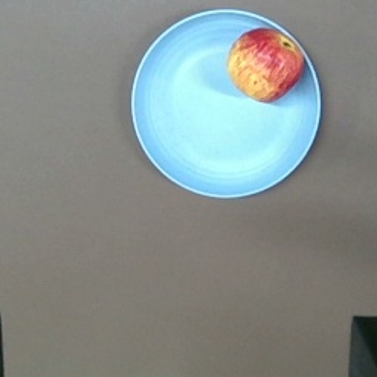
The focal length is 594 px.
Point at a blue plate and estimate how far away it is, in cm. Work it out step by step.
Location: (196, 138)
Edge pixels: (131, 103), (319, 103)
Size in pixels = 319 − 131 = 188 px
Actual size ≈ 19.9 cm
Distance from the camera = focal length × actual size / size in pixels = 594 × 19.9 / 188 = 62.9 cm
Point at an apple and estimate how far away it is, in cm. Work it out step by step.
Location: (266, 64)
Edge pixels: (238, 38), (289, 89)
Size in pixels = √((289 − 238)² + (89 − 38)²) = 72 px
Actual size ≈ 7.0 cm
Distance from the camera = focal length × actual size / size in pixels = 594 × 7.0 / 72 = 57.8 cm
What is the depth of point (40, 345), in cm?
71.5
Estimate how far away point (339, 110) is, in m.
0.642
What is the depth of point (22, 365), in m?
0.722
